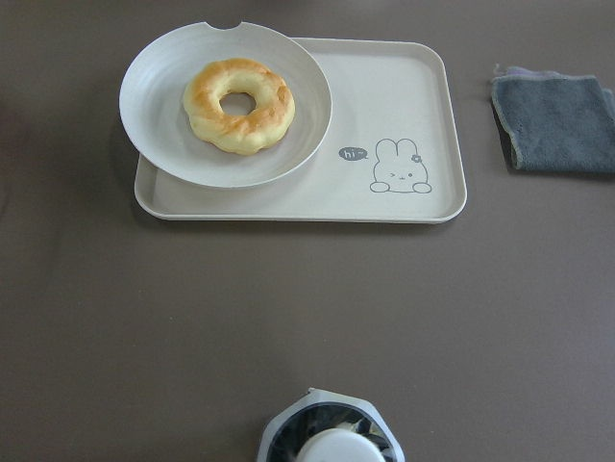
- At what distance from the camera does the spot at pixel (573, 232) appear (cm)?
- 42.1 cm.
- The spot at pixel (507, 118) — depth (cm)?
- 46.4 cm.
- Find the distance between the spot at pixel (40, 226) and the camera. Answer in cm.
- 39.4 cm.
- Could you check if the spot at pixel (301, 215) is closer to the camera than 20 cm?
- No.
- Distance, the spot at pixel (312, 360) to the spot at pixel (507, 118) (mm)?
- 318 mm.
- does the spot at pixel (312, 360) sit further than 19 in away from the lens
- No.
